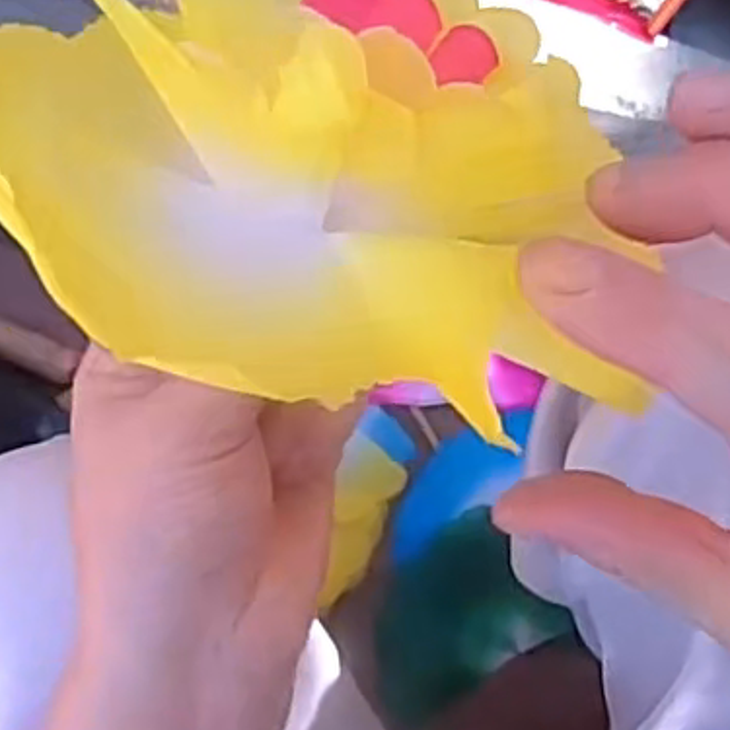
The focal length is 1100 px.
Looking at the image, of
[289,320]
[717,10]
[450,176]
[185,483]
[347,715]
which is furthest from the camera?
[717,10]

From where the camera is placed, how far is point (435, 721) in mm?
724

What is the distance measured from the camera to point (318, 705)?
0.414 m

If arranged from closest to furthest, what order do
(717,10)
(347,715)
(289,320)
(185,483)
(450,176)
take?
(289,320) → (450,176) → (185,483) → (347,715) → (717,10)

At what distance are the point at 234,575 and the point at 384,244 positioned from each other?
0.085 meters

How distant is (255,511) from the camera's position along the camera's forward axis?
0.263 m

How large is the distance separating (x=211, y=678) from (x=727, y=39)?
1.849 feet

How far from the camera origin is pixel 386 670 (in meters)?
0.743

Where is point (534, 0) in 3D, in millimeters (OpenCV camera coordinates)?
(112, -240, 709)

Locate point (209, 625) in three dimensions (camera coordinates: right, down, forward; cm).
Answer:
(-3.5, 6.0, 25.8)

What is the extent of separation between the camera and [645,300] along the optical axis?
0.160m

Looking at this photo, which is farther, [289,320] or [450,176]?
[450,176]

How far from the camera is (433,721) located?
725mm

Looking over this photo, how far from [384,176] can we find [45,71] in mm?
103

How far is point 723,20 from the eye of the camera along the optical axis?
2.198 ft

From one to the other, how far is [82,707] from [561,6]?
22.54 inches

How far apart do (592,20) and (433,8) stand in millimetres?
489

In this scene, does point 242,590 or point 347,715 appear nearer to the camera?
point 242,590

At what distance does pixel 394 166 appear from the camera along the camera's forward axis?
0.222 meters

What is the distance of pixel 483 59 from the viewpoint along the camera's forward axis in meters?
0.243

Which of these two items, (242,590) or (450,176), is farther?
(242,590)

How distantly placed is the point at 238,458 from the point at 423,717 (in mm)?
517

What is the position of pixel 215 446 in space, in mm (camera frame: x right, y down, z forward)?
(-34, 18, 252)
